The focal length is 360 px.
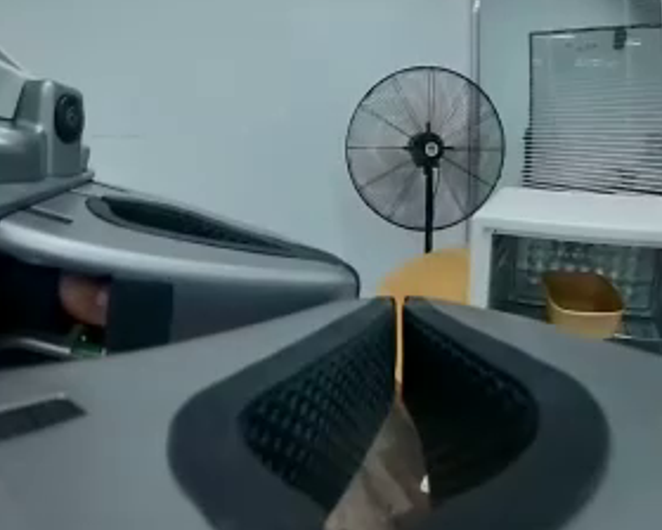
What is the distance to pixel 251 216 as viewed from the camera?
5.981 ft

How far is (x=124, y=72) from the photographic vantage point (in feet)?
4.609

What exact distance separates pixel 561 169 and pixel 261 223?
144.5 centimetres

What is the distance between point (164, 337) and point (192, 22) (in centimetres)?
181.0

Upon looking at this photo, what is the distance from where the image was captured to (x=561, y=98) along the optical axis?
1170mm

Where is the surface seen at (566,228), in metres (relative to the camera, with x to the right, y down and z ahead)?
(0.306, -0.030, 0.416)

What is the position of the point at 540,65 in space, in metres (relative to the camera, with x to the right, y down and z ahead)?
(0.919, -0.830, 1.219)

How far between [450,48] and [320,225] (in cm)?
127.0

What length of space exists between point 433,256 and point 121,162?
1417 millimetres

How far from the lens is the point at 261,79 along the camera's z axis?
1.585m

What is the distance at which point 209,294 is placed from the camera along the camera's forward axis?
101 mm

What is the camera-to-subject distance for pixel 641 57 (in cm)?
79.2

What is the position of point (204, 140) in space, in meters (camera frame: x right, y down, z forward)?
(-0.614, -0.546, 1.624)

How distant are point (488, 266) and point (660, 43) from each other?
1.110 m

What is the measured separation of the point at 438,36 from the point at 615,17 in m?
1.124

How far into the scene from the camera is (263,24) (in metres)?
1.484

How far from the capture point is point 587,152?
3.728ft

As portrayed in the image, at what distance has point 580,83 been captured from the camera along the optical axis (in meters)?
1.066

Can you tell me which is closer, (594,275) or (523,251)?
(594,275)

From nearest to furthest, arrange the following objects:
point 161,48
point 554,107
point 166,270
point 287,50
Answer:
point 166,270 → point 554,107 → point 161,48 → point 287,50

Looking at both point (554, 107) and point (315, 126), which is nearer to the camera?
point (554, 107)

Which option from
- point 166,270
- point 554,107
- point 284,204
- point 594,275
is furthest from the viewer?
point 284,204

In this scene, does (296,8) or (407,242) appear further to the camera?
(407,242)
